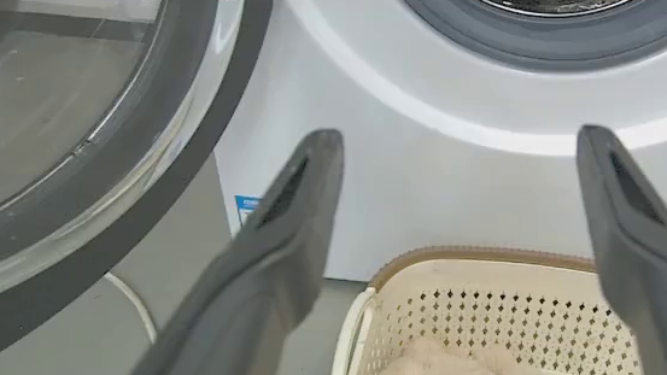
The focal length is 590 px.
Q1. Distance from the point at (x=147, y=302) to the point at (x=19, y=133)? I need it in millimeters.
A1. I'd say 409 mm.

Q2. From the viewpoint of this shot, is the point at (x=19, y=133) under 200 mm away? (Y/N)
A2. N.

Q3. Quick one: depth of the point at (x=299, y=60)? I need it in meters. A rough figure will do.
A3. It's about 0.52 m away.

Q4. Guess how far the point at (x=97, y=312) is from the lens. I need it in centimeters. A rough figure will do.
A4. It's 75 cm away.

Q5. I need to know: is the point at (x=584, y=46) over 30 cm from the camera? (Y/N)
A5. Y.

